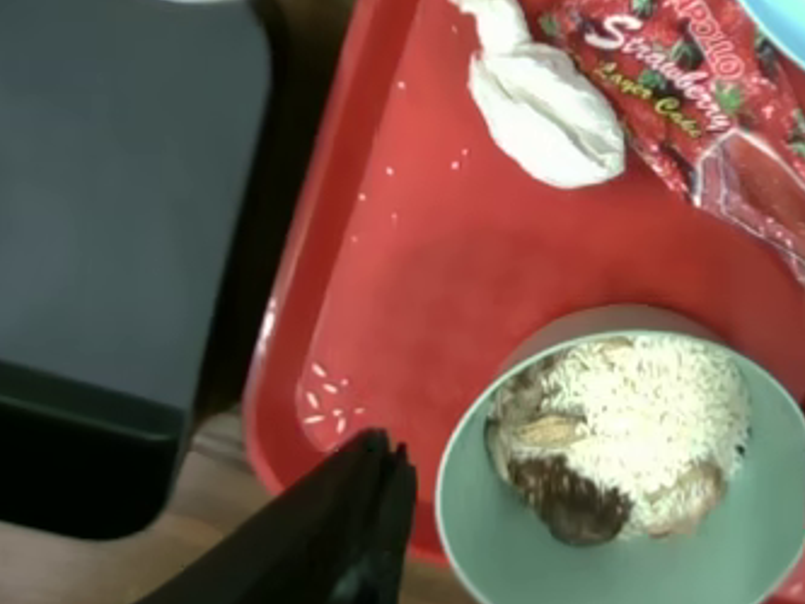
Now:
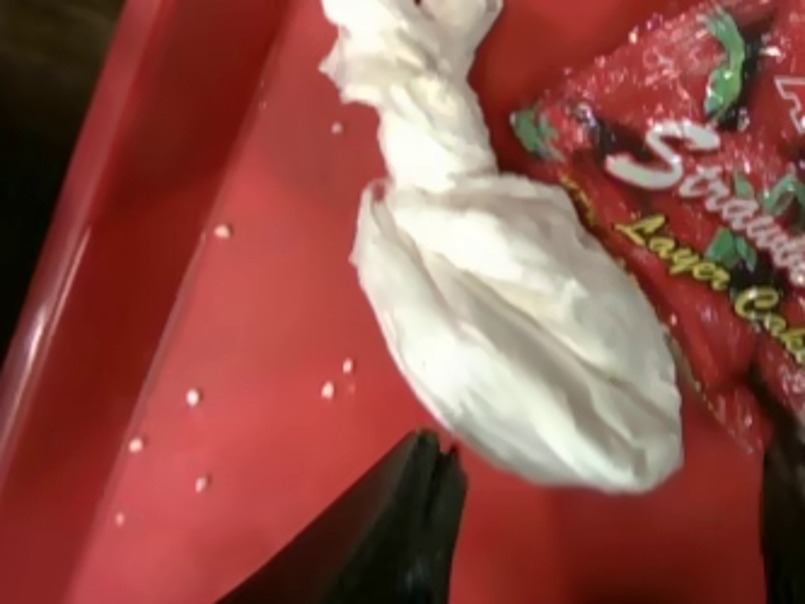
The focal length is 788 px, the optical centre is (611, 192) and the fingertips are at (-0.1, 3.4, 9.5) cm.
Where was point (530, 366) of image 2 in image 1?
[552, 127]
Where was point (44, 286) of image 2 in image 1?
[332, 109]
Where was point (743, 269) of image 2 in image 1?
[658, 88]
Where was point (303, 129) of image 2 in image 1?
[436, 31]
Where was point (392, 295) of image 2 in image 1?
[488, 99]
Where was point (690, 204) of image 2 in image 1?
[629, 56]
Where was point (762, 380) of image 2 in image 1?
[673, 146]
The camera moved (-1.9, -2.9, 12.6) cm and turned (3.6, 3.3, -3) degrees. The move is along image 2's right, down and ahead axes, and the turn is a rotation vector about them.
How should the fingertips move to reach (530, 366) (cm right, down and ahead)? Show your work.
Same point in image 1: (552, 127)
Lens distortion: small
Without the rotation = (552, 127) rotated by (-3.6, -3.3, 3) degrees = (509, 172)
Shift in y = 172 - 366 = -194 px
Pixels from centre = 172 - 192 = -20 px
Depth = (focal length × move down - pixels from centre × move ahead) / shift = (788 × (-2.9) - (-20) × 12.6) / (-194) = (-2285.2 - (-252)) / (-194) = -2033.2 / (-194) = 10.5 cm
Right of the camera = (x - centre x) × depth / focal length = (530 - 611) × 10.5 / 788 = -1.1 cm
Down from the camera = (y - centre y) × depth / focal length = (366 - 192) × 10.5 / 788 = 2.3 cm
From the fingertips = (right, down, depth) - fingertips = (-1.1, 2.3, 10.5) - (-0.1, 3.4, 9.5) = (-1.0, -1.1, 1.0) cm
If I closed now, would that point be between the fingertips? maybe
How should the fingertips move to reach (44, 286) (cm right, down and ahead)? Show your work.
Same point in image 1: (332, 109)
Lens distortion: small
Without the rotation = (332, 109) rotated by (-3.6, -3.3, 3) degrees = (285, 142)
Shift in x = 285 - 44 = 241 px
Pixels from centre = 285 - 611 = -326 px
Depth = (focal length × move right - pixels from centre × move ahead) / shift = (788 × (-1.9) - (-326) × 12.6) / 241 = (-1497.2 - (-4107.6)) / 241 = 2610.4 / 241 = 10.8 cm
Right of the camera = (x - centre x) × depth / focal length = (44 - 611) × 10.8 / 788 = -7.8 cm
Down from the camera = (y - centre y) × depth / focal length = (286 - 192) × 10.8 / 788 = 1.3 cm
From the fingertips = (right, down, depth) - fingertips = (-7.8, 1.3, 10.8) - (-0.1, 3.4, 9.5) = (-7.7, -2.1, 1.3) cm
If I closed now, would that point be between the fingertips? no
